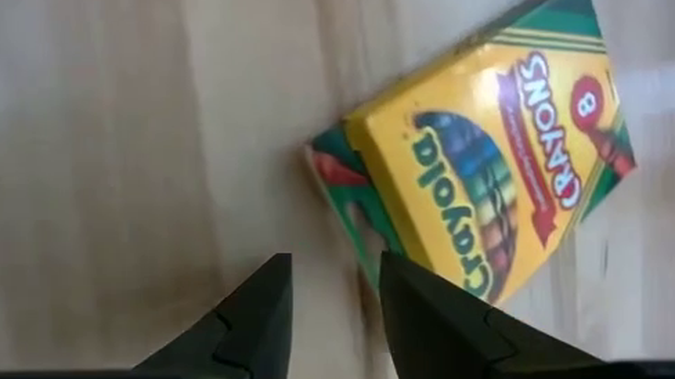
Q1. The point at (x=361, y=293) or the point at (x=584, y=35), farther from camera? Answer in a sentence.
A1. It's the point at (x=584, y=35).

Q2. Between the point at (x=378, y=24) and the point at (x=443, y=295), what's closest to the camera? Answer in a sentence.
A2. It's the point at (x=443, y=295).

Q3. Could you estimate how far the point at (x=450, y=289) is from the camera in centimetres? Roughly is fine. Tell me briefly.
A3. Looks like 9 cm.

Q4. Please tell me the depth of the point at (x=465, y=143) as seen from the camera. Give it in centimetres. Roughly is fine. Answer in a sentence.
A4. It's 12 cm away.

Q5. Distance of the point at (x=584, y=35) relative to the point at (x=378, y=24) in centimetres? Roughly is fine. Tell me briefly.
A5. 7 cm

